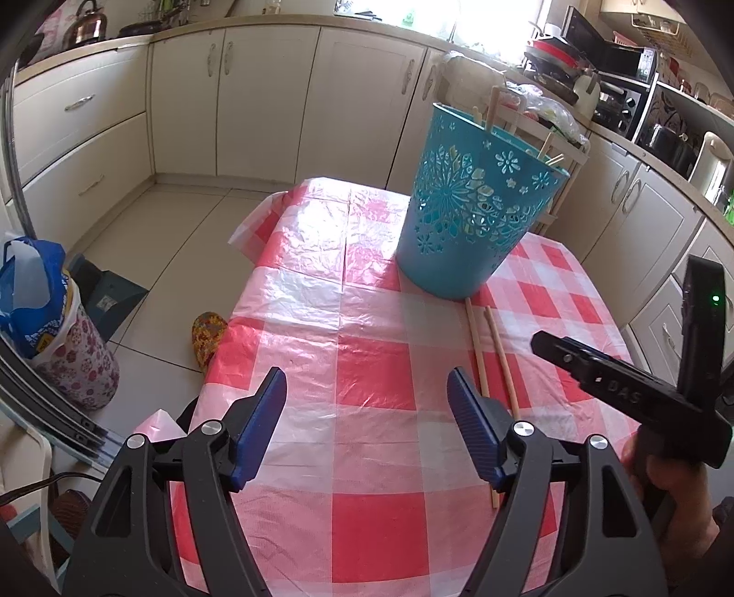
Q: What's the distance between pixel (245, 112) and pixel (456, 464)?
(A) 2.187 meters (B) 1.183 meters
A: (B) 1.183 meters
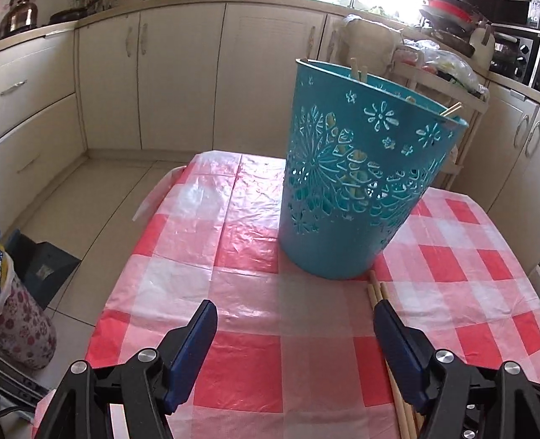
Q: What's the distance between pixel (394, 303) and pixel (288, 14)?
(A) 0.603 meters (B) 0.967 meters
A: (B) 0.967 meters
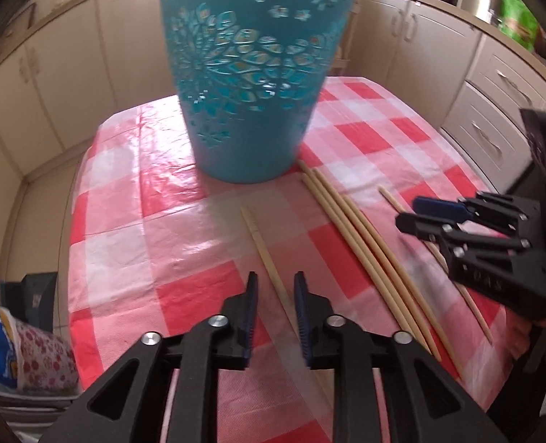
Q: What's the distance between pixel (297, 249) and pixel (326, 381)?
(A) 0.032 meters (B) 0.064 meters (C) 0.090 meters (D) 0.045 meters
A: (C) 0.090 meters
